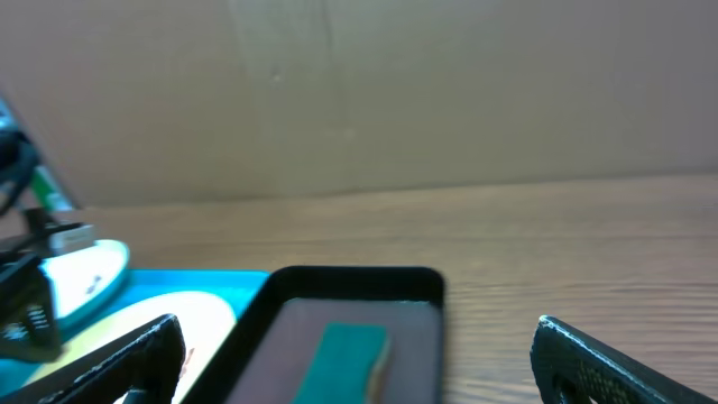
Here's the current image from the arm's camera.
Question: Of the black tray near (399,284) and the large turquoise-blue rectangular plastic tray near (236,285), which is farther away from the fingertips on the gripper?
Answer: large turquoise-blue rectangular plastic tray

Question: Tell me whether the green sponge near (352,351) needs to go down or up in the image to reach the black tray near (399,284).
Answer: up

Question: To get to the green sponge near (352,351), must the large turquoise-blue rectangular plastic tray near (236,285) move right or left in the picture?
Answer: right

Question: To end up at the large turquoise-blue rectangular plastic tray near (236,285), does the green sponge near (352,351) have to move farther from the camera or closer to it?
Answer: farther

